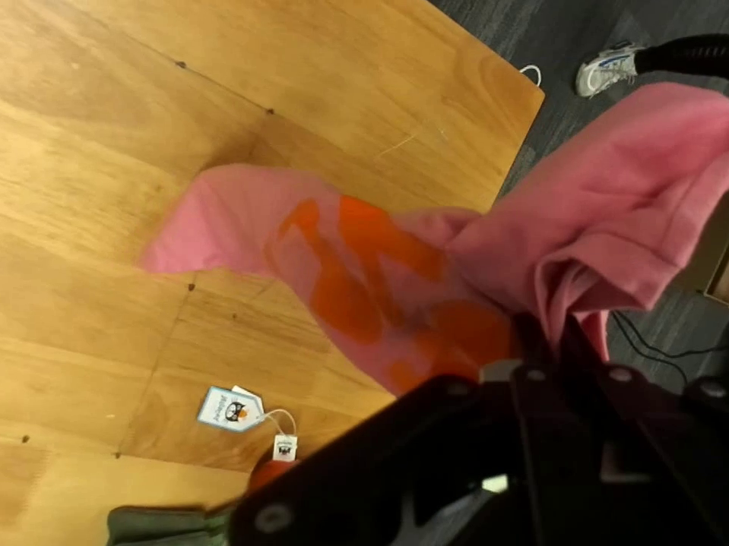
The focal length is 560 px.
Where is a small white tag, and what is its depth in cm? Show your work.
Pixel: (232, 411)
Edge pixels: (202, 403), (262, 418)
Span in pixels = sqrt((262 - 202)^2 + (418 - 403)^2) = 62 px
True span ≈ 5.3 cm
Distance = focal length * true span / span in pixels = 560 * 5.3 / 62 = 47.9 cm
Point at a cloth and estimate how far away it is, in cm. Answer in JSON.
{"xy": [414, 281], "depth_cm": 18.1}
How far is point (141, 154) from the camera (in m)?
0.41
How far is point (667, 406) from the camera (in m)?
0.11
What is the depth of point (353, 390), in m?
0.54
